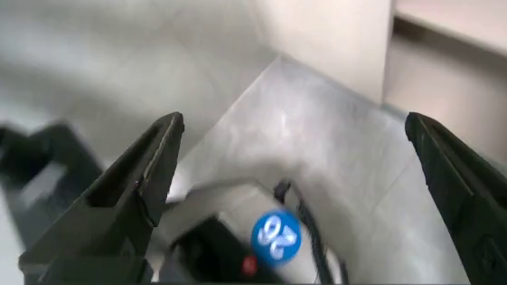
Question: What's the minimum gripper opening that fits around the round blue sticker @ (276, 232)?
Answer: 100 mm

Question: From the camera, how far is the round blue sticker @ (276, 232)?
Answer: 549 mm

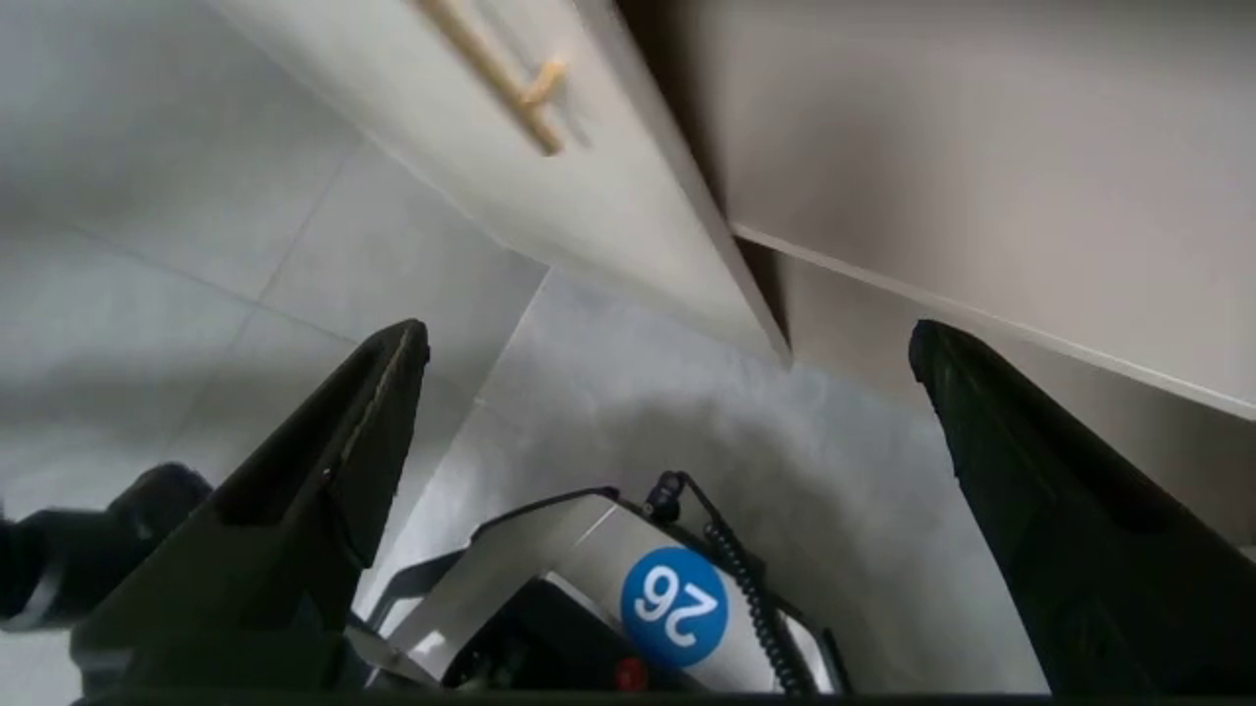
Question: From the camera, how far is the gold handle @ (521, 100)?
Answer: 282 mm

